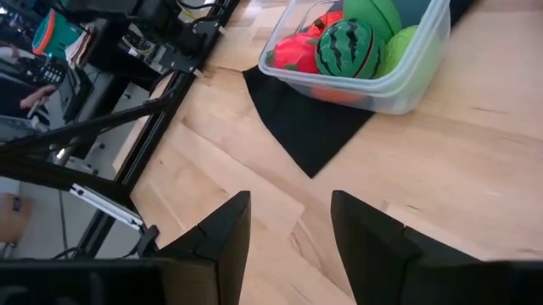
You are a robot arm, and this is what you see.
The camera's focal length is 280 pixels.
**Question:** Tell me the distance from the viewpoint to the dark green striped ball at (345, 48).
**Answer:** 23cm

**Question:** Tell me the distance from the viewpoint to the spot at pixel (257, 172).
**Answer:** 37cm

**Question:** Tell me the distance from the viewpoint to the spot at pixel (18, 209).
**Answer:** 381cm

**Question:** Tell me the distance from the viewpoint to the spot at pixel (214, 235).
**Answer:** 7cm

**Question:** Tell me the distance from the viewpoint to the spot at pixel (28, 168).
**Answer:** 47cm

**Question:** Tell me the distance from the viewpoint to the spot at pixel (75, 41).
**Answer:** 85cm

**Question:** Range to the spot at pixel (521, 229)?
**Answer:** 19cm

